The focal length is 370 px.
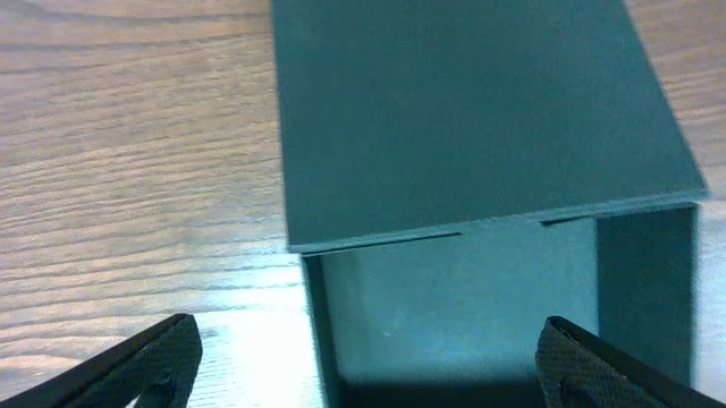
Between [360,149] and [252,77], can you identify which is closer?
[360,149]

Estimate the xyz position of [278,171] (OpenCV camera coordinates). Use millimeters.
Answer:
(-58, -22, 244)

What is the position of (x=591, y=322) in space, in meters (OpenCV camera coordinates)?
(0.166, 0.087, 0.269)

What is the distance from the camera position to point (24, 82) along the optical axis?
0.755ft

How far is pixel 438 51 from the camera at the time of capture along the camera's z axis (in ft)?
0.648

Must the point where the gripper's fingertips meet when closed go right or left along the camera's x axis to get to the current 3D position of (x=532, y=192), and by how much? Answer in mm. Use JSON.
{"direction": "right", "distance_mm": 79}

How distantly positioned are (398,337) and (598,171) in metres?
0.168

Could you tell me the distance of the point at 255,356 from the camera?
0.863 feet

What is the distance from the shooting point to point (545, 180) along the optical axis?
0.174 metres

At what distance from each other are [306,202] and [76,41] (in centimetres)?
19.2

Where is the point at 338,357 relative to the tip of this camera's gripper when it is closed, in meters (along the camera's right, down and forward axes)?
(-0.018, 0.077, 0.170)

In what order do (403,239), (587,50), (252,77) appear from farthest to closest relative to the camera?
(252,77), (587,50), (403,239)

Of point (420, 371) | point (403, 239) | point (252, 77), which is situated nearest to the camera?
point (403, 239)

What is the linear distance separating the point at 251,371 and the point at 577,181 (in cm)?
24.3

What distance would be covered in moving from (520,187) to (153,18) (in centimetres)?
23.8

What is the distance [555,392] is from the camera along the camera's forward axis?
0.087 metres

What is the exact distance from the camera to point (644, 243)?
20.9cm

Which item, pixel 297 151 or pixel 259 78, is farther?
pixel 259 78

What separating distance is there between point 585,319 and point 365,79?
0.233 meters

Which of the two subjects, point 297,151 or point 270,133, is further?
point 270,133

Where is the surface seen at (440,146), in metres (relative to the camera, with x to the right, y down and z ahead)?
(0.037, -0.028, 0.180)

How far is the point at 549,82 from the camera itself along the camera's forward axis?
0.621 ft

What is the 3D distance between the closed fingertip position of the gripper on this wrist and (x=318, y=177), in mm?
96

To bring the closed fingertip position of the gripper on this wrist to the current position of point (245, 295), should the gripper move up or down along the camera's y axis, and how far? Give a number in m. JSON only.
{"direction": "down", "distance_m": 0.029}

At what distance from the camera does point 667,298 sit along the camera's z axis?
0.195 meters

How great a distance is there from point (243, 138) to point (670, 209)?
24.7 cm

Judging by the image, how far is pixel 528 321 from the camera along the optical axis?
0.876ft
